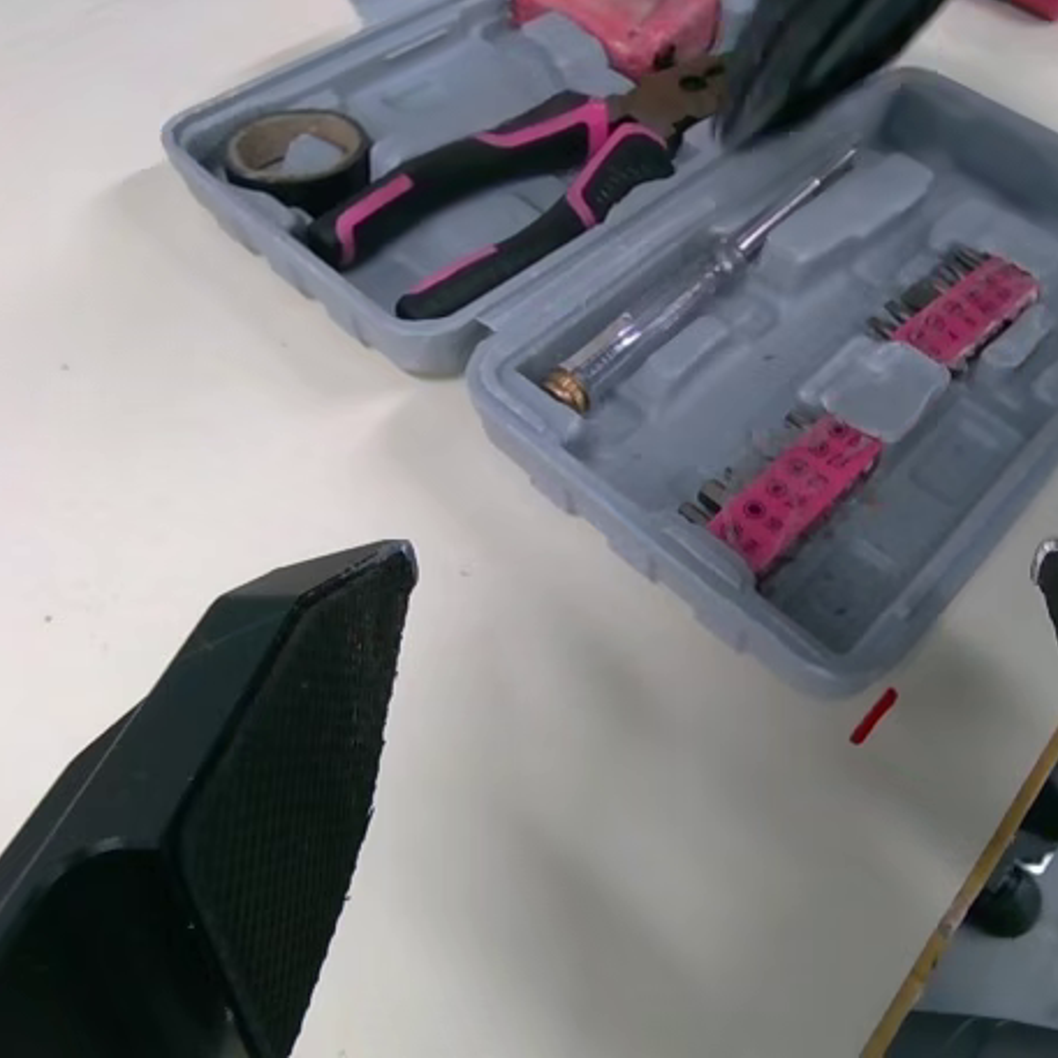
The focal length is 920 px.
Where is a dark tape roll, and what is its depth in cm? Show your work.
Pixel: (258, 144)
Edge pixels: (225, 162), (369, 162)
Span in the image = 369 − 225 = 144 px
Physical span ≈ 4.1 cm
Distance from the camera = focal length × physical span ÷ span in the image = 920 × 4.1 ÷ 144 = 26.2 cm
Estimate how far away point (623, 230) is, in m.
0.25
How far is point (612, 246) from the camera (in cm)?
24.7
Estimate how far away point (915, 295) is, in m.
0.26
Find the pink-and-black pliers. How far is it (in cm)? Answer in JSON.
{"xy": [623, 137], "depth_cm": 27.4}
